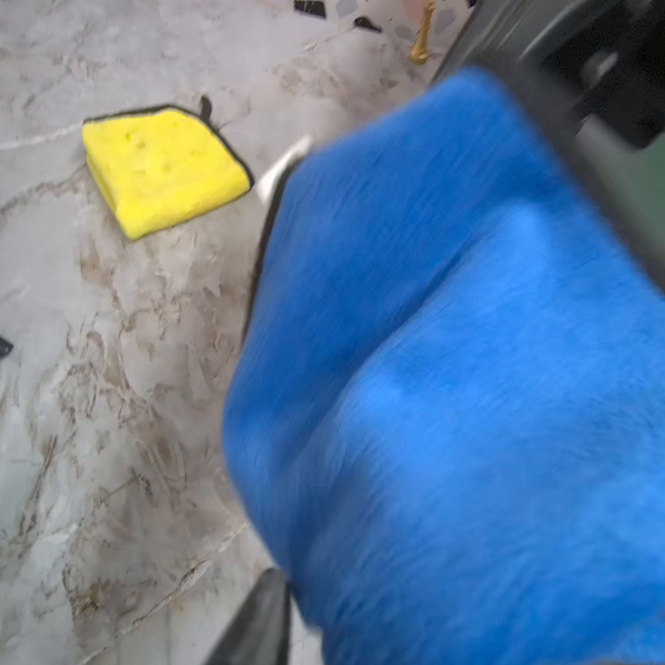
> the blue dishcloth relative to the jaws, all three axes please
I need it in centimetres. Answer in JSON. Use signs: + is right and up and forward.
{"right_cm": 3.0, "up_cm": 4.6, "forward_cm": 1.5}
